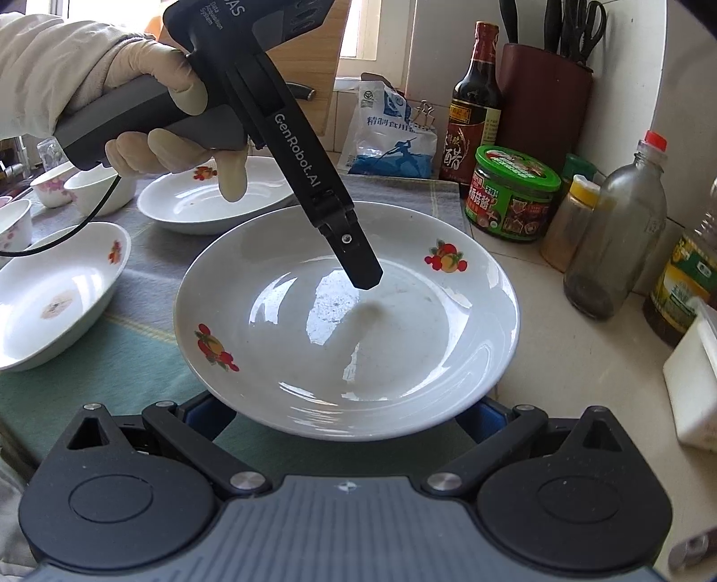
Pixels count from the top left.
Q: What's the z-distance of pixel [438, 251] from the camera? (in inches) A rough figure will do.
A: 8 inches
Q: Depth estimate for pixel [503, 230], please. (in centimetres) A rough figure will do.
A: 32 centimetres
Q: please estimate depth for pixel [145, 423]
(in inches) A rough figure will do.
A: 3 inches
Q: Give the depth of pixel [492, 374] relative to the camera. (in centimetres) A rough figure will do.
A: 11 centimetres
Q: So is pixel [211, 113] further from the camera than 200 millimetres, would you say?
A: no
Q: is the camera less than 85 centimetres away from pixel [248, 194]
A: yes
